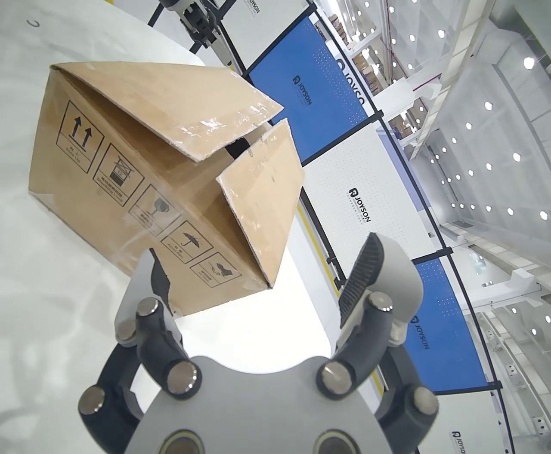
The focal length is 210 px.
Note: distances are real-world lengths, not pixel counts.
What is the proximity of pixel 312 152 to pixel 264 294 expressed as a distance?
2314mm

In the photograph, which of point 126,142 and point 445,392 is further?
point 445,392

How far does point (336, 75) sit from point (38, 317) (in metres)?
2.813

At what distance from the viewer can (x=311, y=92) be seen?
228.8 cm

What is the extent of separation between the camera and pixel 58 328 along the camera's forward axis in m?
0.204

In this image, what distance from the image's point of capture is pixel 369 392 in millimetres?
2067

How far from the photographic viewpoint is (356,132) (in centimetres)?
216.4

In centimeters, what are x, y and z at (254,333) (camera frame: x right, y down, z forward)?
(-2.1, 18.8, 38.8)

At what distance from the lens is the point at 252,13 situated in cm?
235.1

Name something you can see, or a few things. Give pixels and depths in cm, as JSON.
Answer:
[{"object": "box", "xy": [129, 173], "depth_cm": 16.8}]

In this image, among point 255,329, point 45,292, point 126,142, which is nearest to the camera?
point 126,142

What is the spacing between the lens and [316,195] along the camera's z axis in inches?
98.78

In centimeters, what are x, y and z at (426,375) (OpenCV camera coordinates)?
(178.9, 158.0, 220.4)

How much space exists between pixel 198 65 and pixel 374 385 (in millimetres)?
3023

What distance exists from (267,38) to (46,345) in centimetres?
329.5

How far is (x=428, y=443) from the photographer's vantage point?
2.220m

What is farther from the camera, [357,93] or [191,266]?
[357,93]

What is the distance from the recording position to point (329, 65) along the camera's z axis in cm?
214.3
